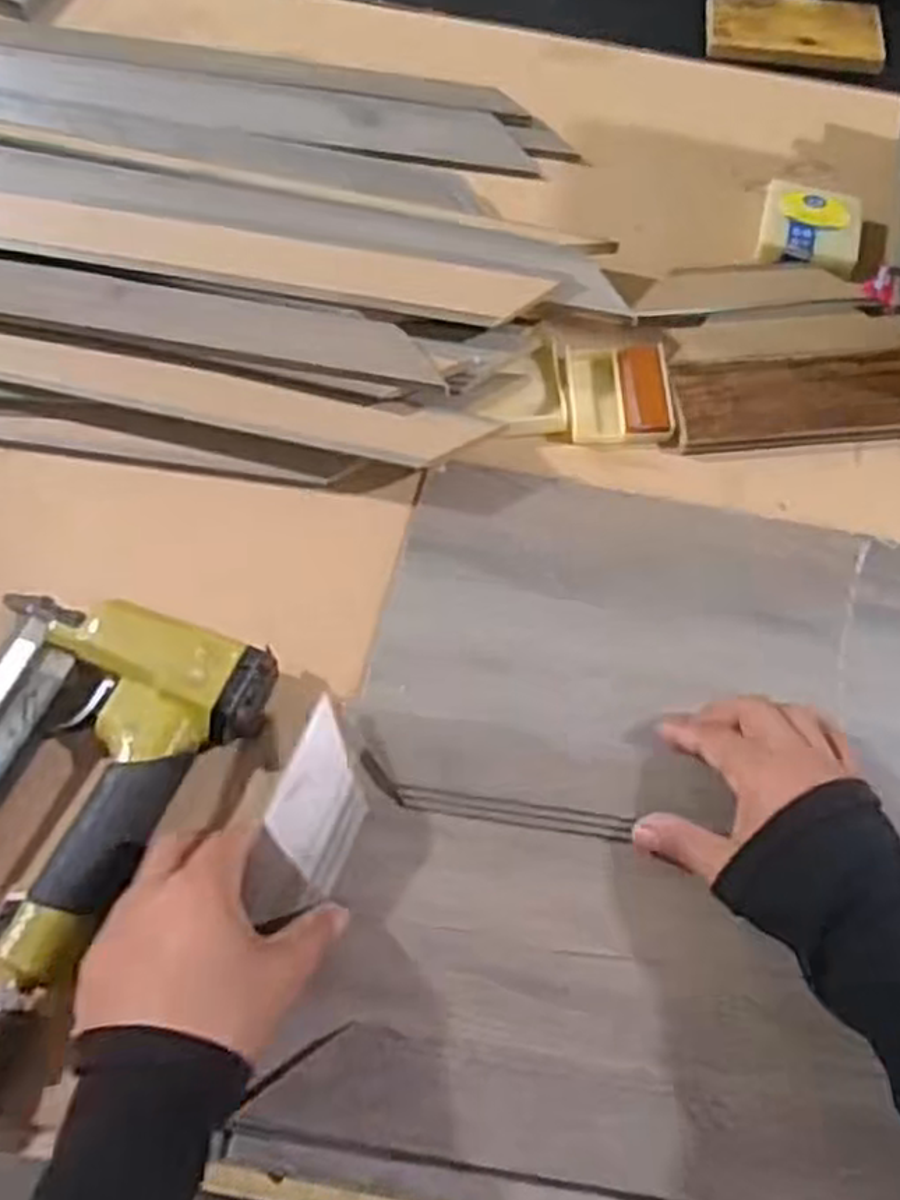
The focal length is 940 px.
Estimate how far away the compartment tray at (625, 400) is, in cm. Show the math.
Opposite edges: (561, 394), (671, 394)
True span ≈ 7.4 cm
Span in pixels = 671 − 561 = 110 px
Distance from the camera = focal length × true span / span in pixels = 940 × 7.4 / 110 = 63.2 cm
